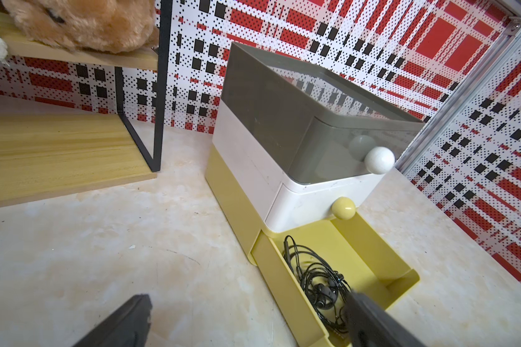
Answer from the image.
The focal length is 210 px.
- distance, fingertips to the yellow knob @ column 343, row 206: 21.3 centimetres.
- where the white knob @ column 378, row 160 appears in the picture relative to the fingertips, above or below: Above.
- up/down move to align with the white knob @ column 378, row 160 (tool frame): Up: 0.8 centimetres.
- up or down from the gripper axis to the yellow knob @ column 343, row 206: Down.
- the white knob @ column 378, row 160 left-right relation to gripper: Right.
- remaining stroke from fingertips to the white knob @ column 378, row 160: 15.0 centimetres.
